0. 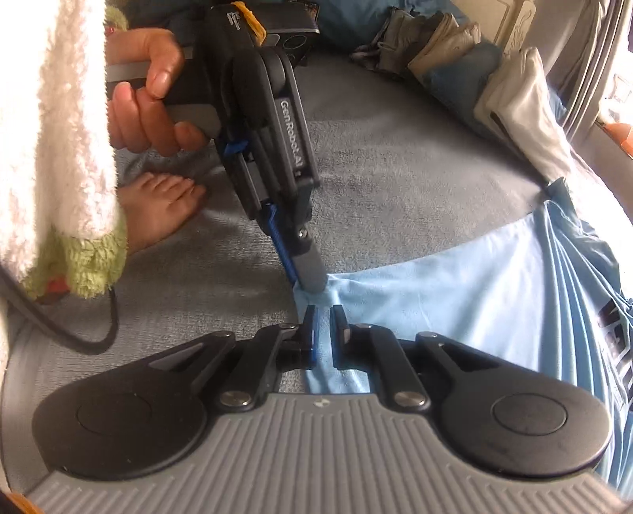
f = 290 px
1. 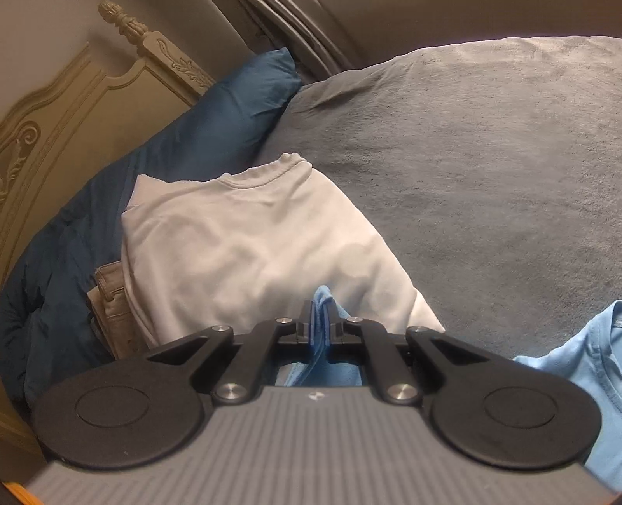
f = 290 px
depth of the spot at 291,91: 68 centimetres.
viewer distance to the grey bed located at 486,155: 26 centimetres.
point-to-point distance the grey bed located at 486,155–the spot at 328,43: 107 centimetres.
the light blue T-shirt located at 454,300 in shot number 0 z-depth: 21 centimetres.
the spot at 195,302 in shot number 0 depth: 18 centimetres.
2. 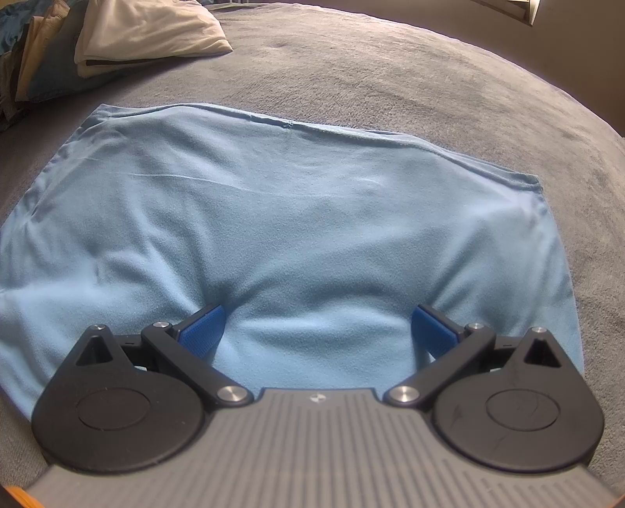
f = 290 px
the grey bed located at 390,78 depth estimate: 30 centimetres.
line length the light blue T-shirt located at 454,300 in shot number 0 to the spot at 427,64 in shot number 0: 45 centimetres.
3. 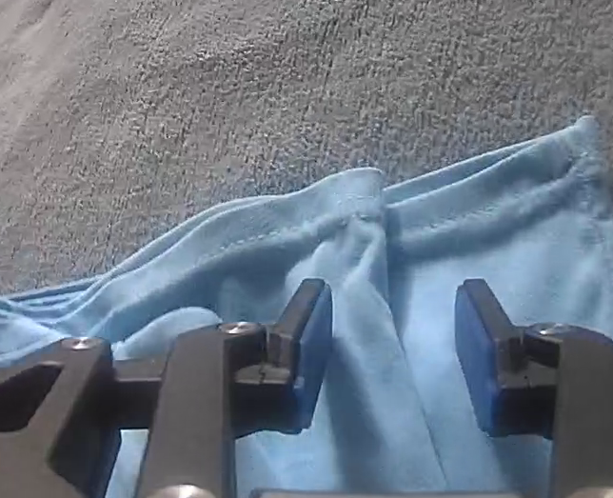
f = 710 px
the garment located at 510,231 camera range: 17 centimetres.
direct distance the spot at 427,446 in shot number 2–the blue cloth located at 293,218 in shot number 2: 14 centimetres.
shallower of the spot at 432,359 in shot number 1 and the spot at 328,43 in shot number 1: The spot at 432,359 in shot number 1.
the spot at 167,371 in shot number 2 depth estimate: 7 centimetres.
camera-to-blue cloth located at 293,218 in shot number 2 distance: 17 centimetres.
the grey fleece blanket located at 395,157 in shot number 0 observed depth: 33 centimetres.
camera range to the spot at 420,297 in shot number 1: 24 centimetres.
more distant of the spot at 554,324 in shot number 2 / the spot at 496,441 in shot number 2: The spot at 554,324 in shot number 2.
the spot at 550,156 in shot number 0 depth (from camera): 39 centimetres.
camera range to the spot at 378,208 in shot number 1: 33 centimetres.
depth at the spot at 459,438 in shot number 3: 14 centimetres.
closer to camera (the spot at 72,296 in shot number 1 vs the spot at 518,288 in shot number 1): The spot at 518,288 in shot number 1.
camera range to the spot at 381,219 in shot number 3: 17 centimetres.
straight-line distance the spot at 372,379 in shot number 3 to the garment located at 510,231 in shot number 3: 5 centimetres.
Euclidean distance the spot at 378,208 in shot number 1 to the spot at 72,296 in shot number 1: 60 centimetres.
